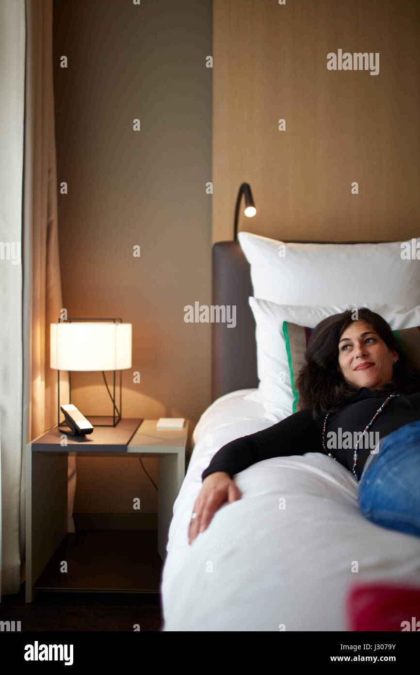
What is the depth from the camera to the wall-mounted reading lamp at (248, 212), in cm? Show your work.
Opposite edges: (242, 183), (236, 240)
Physical size across the line of sight ≈ 26.4 cm
Size in pixels = √((242 - 236)² + (240 - 183)²) = 57 px
Focal length ≈ 440 px
Distance from the camera = focal length × physical size / size in pixels = 440 × 26.4 / 57 = 203.8 cm
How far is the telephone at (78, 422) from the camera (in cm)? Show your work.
Opposite edges: (63, 405), (86, 435)
Physical size across the line of sight ≈ 14.8 cm
Size in pixels = √((86 - 63)² + (435 - 405)²) = 38 px
Distance from the camera = focal length × physical size / size in pixels = 440 × 14.8 / 38 = 171.4 cm
